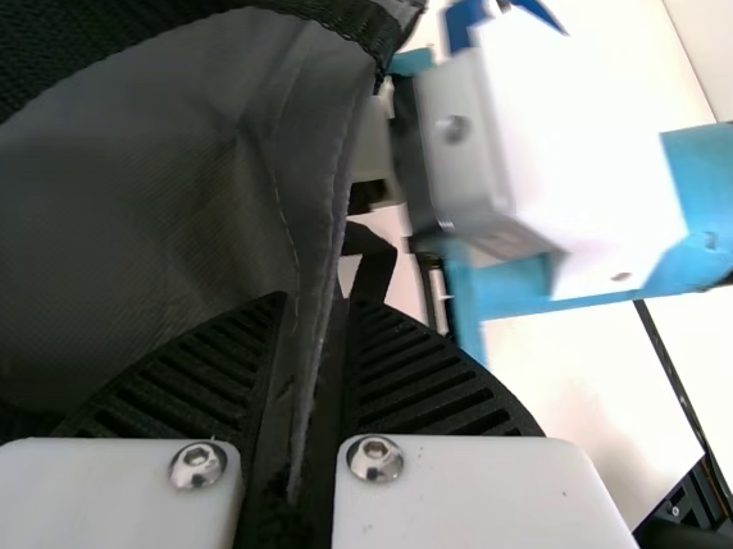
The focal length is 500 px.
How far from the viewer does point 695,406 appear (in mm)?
512

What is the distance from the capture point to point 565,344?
0.438 m

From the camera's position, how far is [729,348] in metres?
0.565

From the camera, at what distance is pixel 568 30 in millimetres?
545

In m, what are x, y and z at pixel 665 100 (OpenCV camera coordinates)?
(0.363, -0.212, 0.607)

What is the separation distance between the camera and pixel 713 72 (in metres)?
0.646

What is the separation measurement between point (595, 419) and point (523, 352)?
96mm

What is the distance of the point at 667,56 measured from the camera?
0.630 m

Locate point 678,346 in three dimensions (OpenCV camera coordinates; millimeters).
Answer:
(319, 73, 518)

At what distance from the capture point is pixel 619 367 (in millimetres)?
467

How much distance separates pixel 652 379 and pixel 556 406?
137mm

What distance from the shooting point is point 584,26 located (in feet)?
1.832

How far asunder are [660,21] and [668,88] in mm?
101

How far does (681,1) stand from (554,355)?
535 millimetres

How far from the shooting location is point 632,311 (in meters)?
0.492

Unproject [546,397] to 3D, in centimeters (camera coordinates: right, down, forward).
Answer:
(14.8, 10.1, 41.5)

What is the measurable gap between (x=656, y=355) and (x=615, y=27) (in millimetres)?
382

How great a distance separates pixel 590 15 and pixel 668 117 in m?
0.156
